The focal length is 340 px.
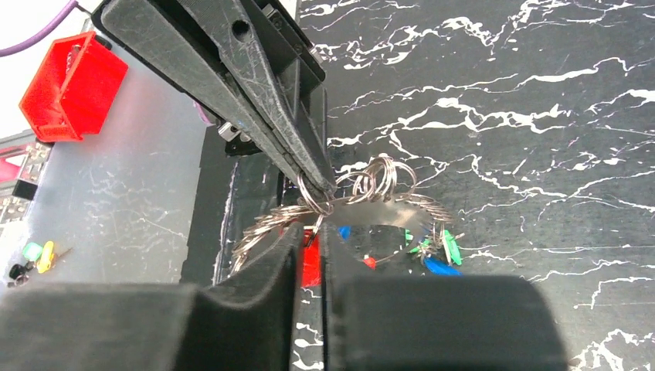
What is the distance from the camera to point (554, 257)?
0.853ft

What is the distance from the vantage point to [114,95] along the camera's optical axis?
0.598 metres

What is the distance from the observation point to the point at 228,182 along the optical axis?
417mm

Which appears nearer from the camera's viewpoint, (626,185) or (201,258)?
(626,185)

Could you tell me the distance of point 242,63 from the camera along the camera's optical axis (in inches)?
5.70

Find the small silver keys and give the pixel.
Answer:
(446,247)

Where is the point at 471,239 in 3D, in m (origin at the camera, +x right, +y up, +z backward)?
(0.124, -0.043, -0.288)

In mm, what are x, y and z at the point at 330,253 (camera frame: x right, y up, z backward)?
(1, -19, -101)

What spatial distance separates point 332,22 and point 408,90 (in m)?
0.167

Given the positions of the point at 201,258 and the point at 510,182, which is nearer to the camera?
the point at 510,182

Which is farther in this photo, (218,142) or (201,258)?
(218,142)

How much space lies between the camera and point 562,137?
0.290 meters

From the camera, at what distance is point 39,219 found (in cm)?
55.6

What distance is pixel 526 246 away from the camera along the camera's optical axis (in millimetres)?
270

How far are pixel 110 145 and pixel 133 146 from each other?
6.1cm

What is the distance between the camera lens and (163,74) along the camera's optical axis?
15.7 cm

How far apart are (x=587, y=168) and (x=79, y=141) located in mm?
736

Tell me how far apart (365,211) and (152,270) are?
0.349 metres
